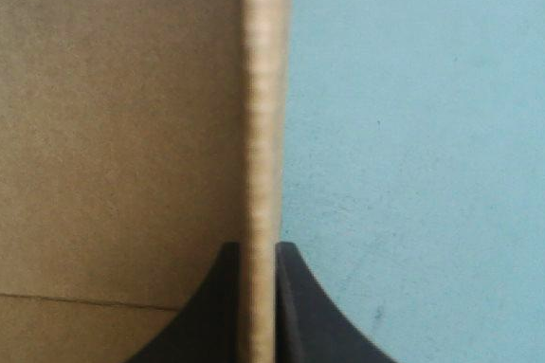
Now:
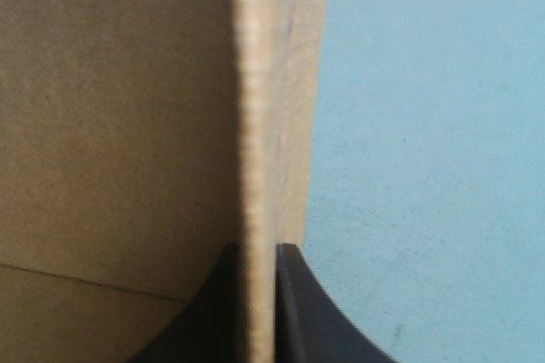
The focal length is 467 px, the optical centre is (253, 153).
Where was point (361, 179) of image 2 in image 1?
[336, 164]
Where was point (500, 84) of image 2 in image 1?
[477, 60]
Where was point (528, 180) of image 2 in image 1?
[510, 155]
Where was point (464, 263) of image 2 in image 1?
[445, 242]
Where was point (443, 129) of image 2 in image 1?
[418, 108]
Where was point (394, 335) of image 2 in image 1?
[376, 318]
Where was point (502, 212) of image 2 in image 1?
[484, 189]
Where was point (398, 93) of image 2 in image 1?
[371, 75]
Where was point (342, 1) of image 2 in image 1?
out of view
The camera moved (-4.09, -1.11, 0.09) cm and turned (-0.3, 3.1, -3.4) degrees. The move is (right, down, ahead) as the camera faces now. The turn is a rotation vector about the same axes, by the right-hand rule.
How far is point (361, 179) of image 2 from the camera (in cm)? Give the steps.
Same point in image 1: (336, 164)
Lens distortion: small
Corrected for the turn = (336, 164) rotated by (0.3, -3.1, 3.4) degrees = (309, 166)
Disparity in x = 309 − 361 = -52 px
Pixels from centre = 309 − 253 = 56 px
Depth = (focal length × move right − pixels from centre × move ahead) ÷ disparity = (467 × (-4.09) − 56 × 0.09) ÷ (-52) = (-1910.03 − 5.04) ÷ (-52) = -1915.07 ÷ (-52) = 36.8 cm
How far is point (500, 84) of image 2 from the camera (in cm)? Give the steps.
Same point in image 1: (477, 60)
Lens distortion: small
Corrected for the turn = (477, 60) rotated by (0.3, -3.1, 3.4) degrees = (452, 72)
Disparity in x = 452 − 500 = -48 px
Pixels from centre = 452 − 253 = 199 px
Depth = (focal length × move right − pixels from centre × move ahead) ÷ disparity = (467 × (-4.09) − 199 × 0.09) ÷ (-48) = (-1910.03 − 17.91) ÷ (-48) = -1927.94 ÷ (-48) = 40.2 cm
